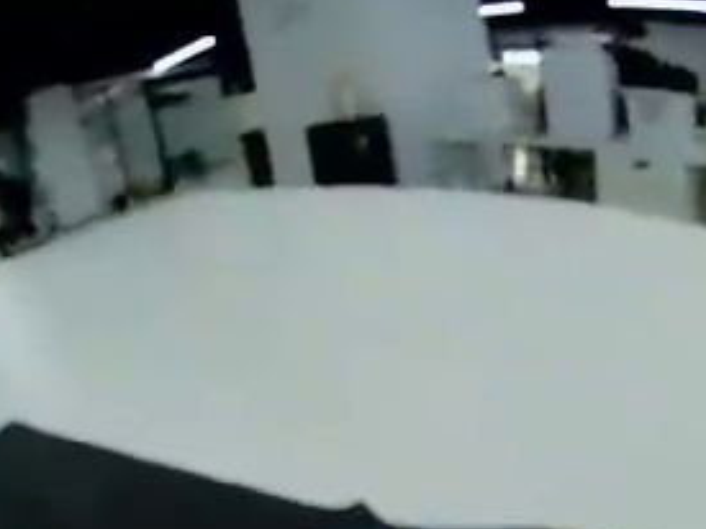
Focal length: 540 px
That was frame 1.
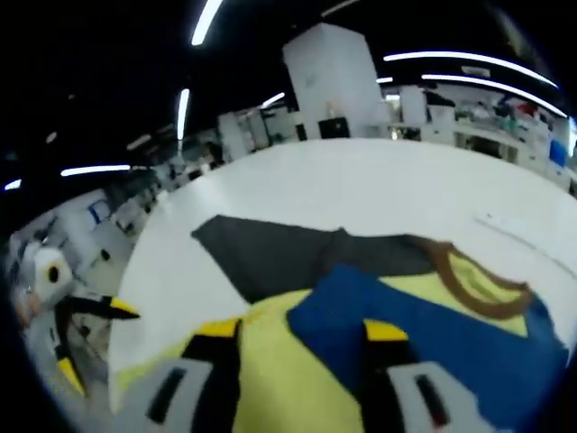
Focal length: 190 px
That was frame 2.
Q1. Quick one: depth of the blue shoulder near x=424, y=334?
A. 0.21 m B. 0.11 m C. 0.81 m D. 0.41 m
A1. B

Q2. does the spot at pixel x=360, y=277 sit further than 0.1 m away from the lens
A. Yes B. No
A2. A

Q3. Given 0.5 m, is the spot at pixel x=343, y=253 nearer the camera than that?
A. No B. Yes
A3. B

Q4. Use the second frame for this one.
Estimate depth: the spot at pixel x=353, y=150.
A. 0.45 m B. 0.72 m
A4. B

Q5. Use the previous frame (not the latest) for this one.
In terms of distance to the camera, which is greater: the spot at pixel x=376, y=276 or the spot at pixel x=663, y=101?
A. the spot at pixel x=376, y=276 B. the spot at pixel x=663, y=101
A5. B

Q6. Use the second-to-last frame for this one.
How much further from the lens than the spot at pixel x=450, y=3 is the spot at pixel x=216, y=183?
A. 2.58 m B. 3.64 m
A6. A

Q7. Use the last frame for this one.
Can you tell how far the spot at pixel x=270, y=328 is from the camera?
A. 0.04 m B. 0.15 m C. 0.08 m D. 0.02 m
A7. B

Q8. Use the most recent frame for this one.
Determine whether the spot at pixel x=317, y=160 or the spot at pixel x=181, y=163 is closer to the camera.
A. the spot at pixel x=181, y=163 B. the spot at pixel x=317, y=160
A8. B

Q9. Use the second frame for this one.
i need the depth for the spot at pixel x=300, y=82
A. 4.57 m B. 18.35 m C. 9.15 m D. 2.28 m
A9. D

